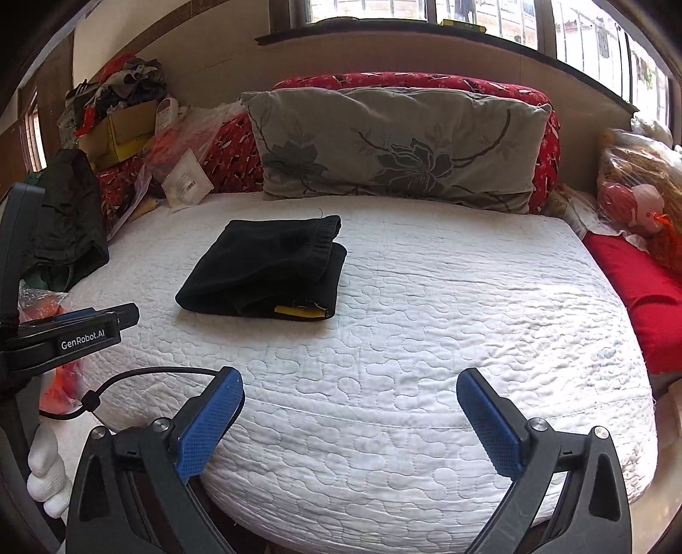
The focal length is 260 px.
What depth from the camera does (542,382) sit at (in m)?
0.217

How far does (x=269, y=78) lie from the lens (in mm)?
620

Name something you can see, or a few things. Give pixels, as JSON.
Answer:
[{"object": "doll", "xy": [640, 205]}, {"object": "red cloth", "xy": [640, 290]}]

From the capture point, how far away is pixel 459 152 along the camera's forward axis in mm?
437

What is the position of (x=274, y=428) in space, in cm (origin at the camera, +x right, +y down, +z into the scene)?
(-6.8, 12.6, 21.5)

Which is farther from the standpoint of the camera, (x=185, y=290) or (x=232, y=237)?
(x=232, y=237)

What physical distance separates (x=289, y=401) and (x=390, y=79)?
651 mm

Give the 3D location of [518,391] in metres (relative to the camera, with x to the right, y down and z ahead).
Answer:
(0.179, 0.103, 0.217)

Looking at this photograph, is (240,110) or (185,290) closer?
(185,290)

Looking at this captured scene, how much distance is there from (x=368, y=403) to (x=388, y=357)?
54 mm

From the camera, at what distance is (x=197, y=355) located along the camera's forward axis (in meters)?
0.260

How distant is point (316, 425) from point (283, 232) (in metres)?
0.214

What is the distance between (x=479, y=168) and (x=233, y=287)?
498 millimetres

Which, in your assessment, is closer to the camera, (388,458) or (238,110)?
(388,458)

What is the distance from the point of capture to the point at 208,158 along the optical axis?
62.5 cm

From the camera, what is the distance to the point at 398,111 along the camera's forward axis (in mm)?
413

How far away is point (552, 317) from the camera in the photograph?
0.276m

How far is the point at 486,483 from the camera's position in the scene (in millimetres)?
161
